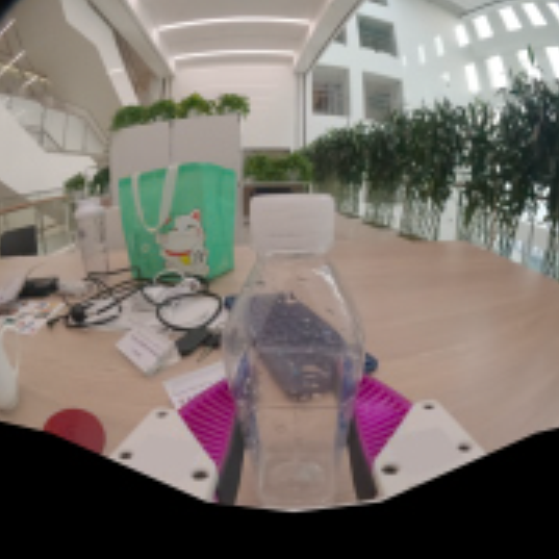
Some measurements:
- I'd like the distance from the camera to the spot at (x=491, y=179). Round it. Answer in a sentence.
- The distance between the lens and the spot at (x=491, y=179) is 5 ft.
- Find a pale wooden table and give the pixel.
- (x=460, y=307)
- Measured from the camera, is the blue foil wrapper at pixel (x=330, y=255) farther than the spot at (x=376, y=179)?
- No blue foil wrapper in view, so I can't say.
